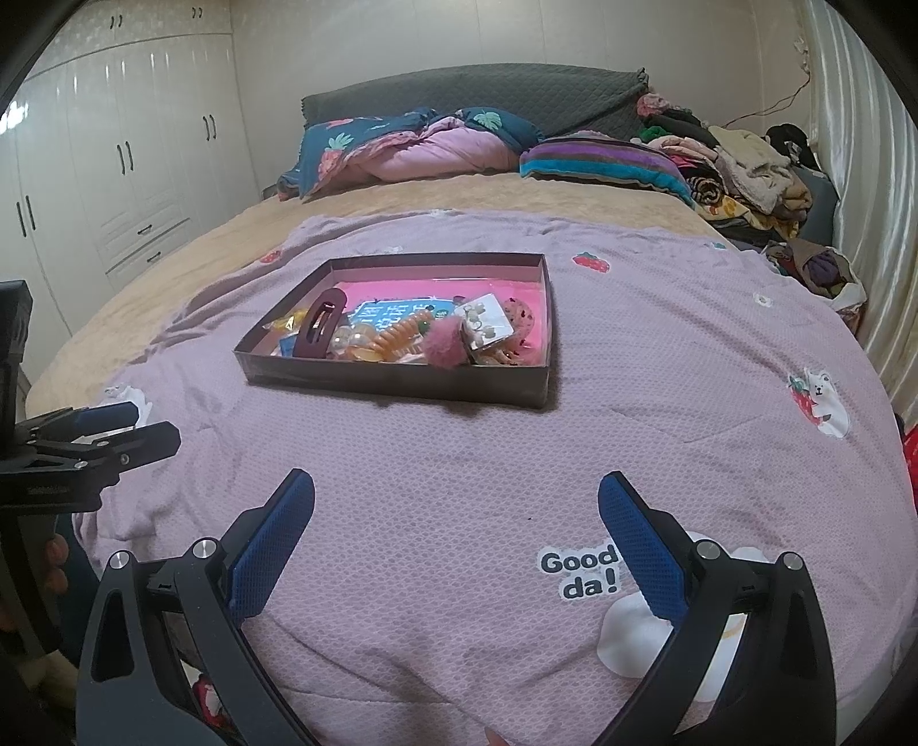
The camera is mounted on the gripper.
Q1. Looking at the pink pom-pom @ (x=444, y=345), how wide is it?
A1. 3.0 centimetres

Q2. Work out how far the shallow dark box @ (x=492, y=384) is from the camera's viewpoint.
A2. 26.2 centimetres

Q3. the depth at the pink pom-pom @ (x=444, y=345)?
A3. 24.3 centimetres

Q4. camera to the lilac strawberry-print blanket @ (x=454, y=591) distance pls
A4. 16.6 centimetres

